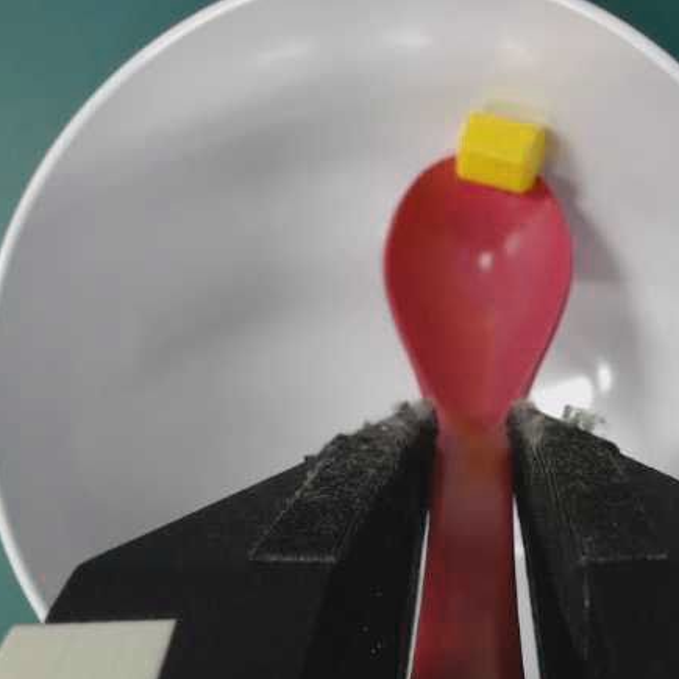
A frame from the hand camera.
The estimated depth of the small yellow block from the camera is 7.7 inches.
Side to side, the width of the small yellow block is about 0.6 inches.
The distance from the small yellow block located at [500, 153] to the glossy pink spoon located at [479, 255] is 0.8 inches.
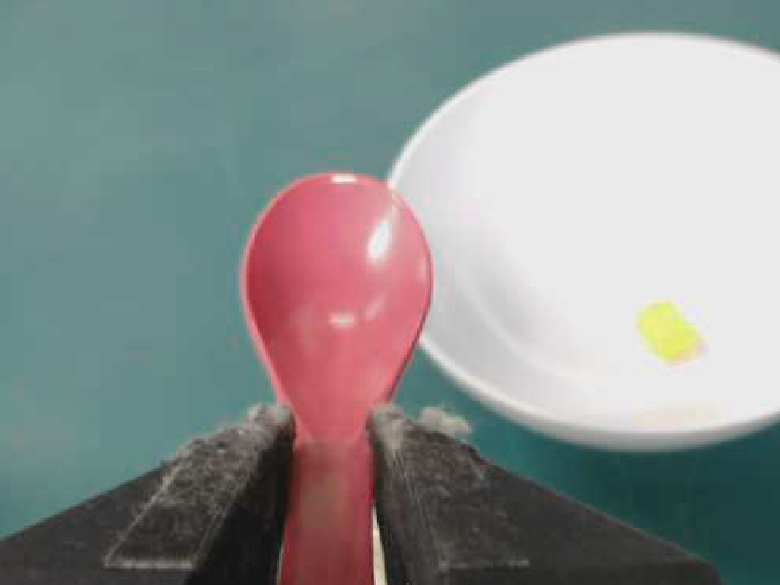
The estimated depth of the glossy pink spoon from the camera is 7.8 inches.
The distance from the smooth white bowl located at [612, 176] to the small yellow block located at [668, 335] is 2.6 inches.
